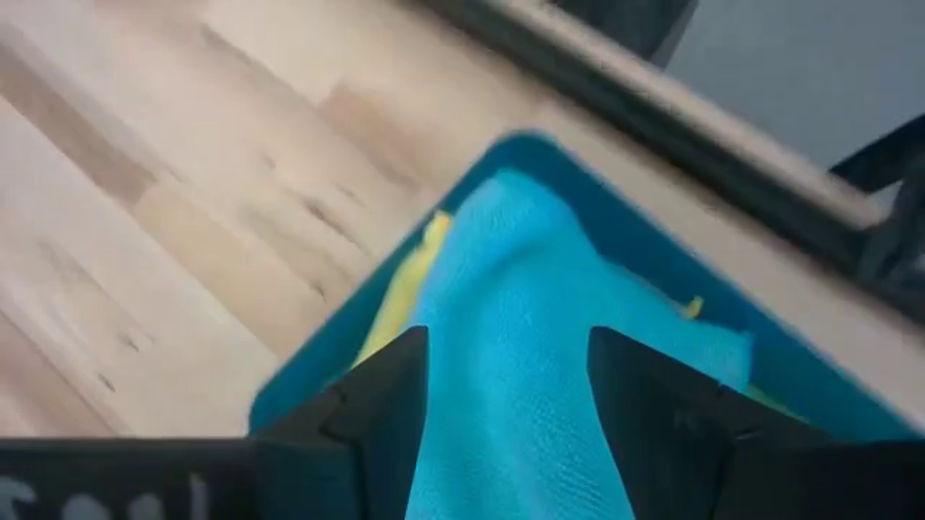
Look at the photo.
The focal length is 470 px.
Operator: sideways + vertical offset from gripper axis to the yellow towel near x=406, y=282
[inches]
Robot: It's 1.4 in to the left and 0.8 in down.
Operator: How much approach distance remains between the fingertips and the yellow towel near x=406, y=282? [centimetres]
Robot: 8.6 cm along the approach axis.
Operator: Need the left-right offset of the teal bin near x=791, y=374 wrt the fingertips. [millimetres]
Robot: Maybe 132 mm to the right.
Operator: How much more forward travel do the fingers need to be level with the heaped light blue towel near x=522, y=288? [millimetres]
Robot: About 74 mm along the axis.
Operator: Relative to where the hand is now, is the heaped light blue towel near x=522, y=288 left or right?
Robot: The heaped light blue towel near x=522, y=288? right.
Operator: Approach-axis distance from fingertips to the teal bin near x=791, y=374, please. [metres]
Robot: Around 0.078 m to go.
